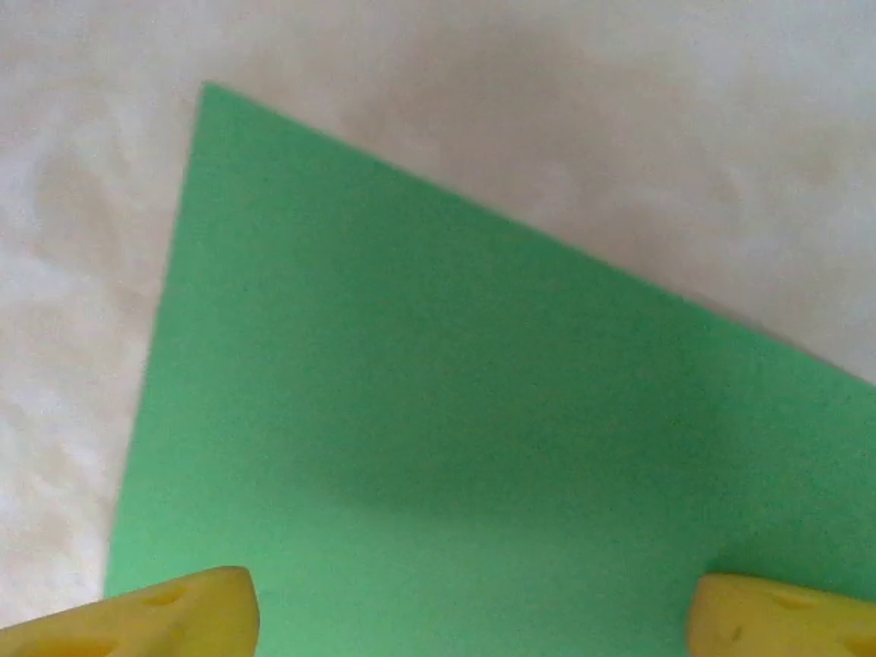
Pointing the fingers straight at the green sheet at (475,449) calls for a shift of 0.2 cm left and 1.9 cm up.
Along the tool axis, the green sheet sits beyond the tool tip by 1.3 cm.
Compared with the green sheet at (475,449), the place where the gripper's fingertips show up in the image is lower.
